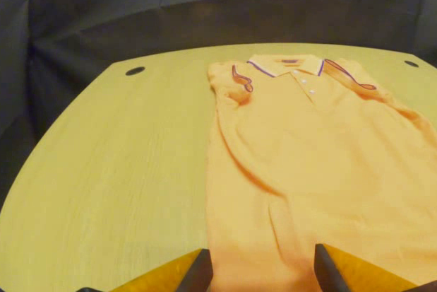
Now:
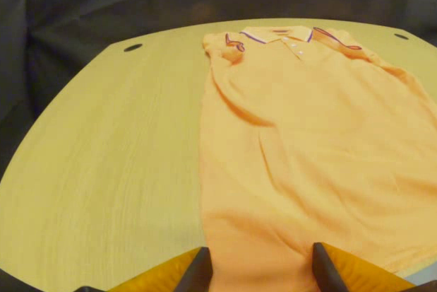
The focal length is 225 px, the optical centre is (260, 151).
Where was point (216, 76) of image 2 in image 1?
[221, 119]
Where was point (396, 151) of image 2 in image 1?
[405, 216]
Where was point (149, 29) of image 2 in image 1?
[152, 49]
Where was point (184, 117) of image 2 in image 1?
[188, 171]
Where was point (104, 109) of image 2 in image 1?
[103, 148]
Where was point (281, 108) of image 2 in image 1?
[291, 166]
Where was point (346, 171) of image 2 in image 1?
[355, 243]
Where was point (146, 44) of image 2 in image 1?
[149, 67]
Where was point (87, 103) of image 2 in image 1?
[86, 137]
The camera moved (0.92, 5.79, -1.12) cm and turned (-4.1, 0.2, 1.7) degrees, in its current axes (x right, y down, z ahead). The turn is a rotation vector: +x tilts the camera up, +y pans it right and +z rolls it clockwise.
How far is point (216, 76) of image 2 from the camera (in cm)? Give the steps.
Match in image 1: (221, 119)
Lens distortion: too large to triangulate
Estimated depth ≈ 32.0 cm
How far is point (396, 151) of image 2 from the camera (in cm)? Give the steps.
Match in image 1: (405, 216)
Lens distortion: too large to triangulate
Estimated depth ≈ 20.7 cm
